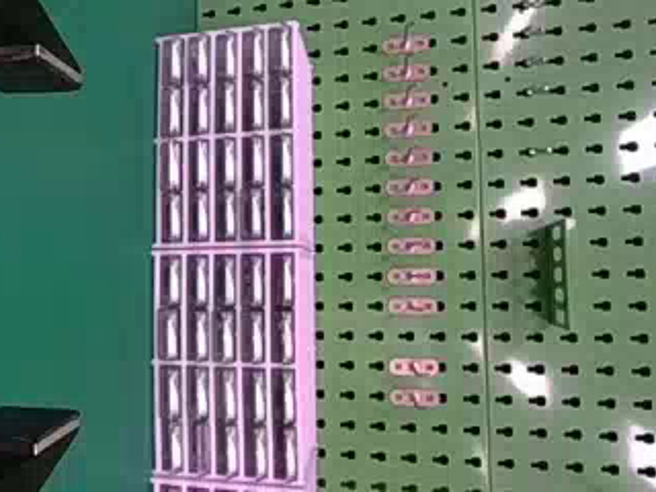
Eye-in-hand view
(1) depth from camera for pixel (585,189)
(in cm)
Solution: Around 73.5 cm
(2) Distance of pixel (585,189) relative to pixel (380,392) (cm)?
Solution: Around 46.7 cm
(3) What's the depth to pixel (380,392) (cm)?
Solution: Around 75.5 cm
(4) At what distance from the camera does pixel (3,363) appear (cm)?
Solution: Around 36.6 cm
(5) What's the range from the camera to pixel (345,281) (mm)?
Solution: Around 764 mm
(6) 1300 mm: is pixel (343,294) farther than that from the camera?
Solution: No
